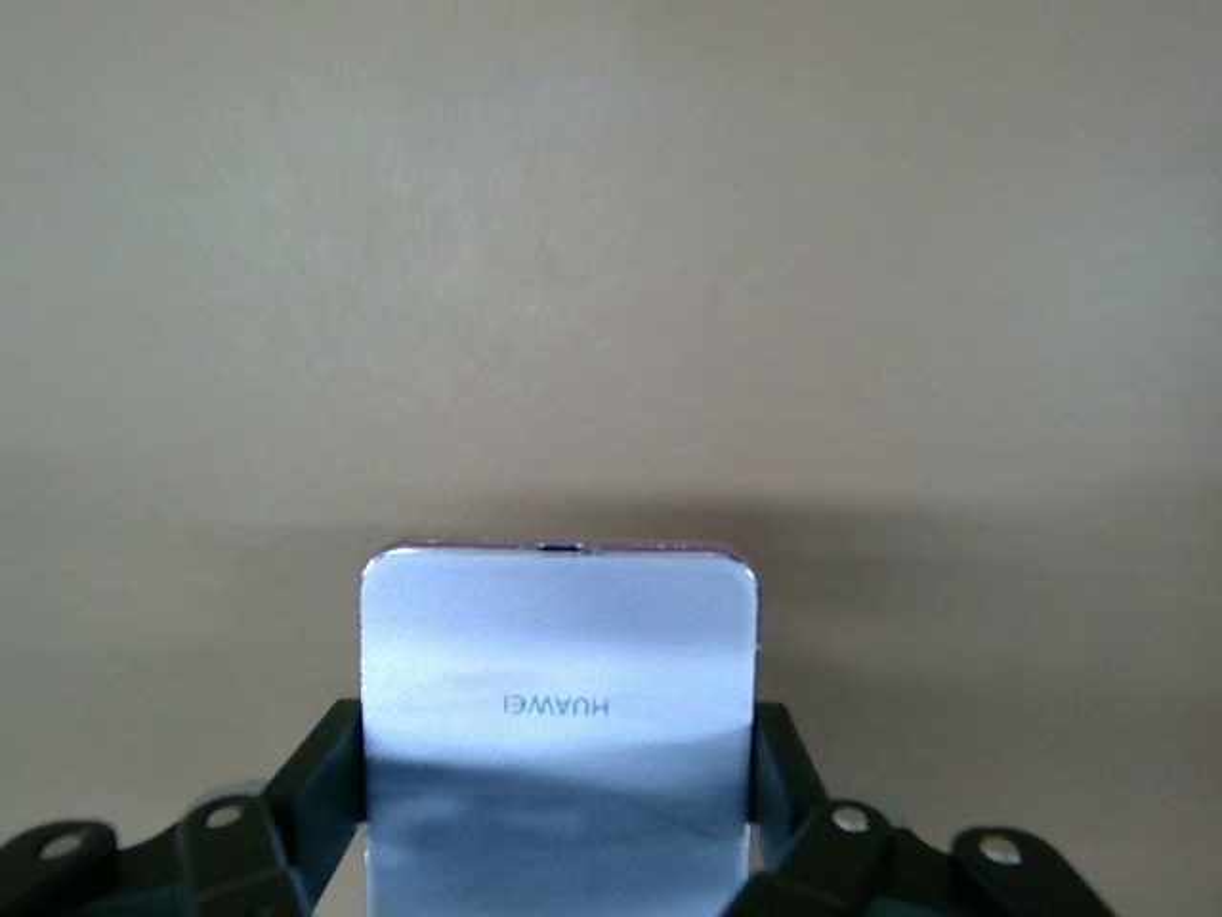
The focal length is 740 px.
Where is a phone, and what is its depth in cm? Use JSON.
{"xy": [558, 692], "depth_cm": 13.5}
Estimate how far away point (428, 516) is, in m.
0.217
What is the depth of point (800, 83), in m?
0.208
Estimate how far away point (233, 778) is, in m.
0.223
